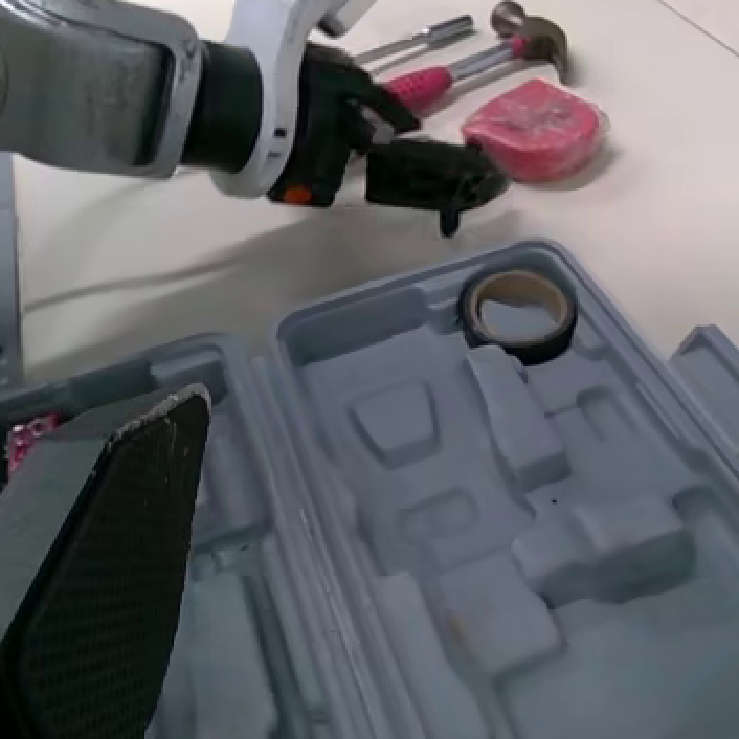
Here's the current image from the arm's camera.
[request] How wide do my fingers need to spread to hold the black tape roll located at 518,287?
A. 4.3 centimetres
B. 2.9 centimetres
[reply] A. 4.3 centimetres
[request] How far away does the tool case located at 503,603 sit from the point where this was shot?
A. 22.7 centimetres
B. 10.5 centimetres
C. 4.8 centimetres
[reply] A. 22.7 centimetres
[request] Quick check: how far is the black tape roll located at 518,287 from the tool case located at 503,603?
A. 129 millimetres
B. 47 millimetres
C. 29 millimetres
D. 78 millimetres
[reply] A. 129 millimetres
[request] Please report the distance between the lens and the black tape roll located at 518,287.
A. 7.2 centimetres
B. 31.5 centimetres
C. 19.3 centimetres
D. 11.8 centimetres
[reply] B. 31.5 centimetres
